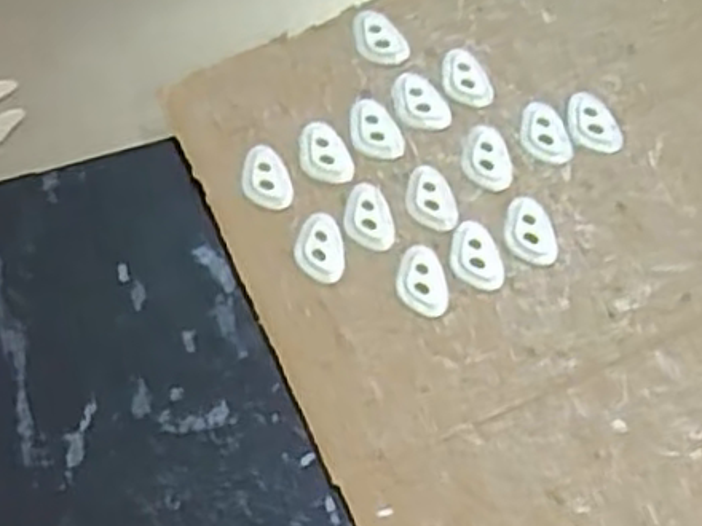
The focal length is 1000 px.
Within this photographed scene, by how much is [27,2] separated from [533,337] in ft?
0.85

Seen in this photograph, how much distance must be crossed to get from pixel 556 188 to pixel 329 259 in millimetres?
84

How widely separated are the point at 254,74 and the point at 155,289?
90mm

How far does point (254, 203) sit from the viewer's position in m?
0.36

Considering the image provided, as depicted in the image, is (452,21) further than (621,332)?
Yes

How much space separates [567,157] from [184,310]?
14.7 cm

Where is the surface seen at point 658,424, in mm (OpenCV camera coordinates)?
(98, 52, 331)

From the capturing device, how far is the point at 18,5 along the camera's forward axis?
0.43 metres

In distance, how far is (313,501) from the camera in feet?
1.07

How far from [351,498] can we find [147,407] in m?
0.07

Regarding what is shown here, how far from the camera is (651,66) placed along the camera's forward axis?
1.240 feet

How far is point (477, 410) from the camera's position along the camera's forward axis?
333 millimetres

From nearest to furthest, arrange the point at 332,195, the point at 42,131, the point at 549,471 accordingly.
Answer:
the point at 549,471 < the point at 332,195 < the point at 42,131

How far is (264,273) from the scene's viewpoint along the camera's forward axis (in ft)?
1.15

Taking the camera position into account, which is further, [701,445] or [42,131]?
[42,131]

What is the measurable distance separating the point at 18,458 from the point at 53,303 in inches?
2.16

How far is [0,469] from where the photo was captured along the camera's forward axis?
1.080 feet

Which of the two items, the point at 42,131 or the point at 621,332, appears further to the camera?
the point at 42,131

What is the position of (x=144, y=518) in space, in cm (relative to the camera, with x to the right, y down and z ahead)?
(-6.7, 8.4, 32.5)

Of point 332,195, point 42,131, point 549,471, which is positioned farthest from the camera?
point 42,131

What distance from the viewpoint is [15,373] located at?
341 mm

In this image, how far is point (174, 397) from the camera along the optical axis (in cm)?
33.9

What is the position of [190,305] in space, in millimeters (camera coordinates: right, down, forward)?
(-57, 15, 351)
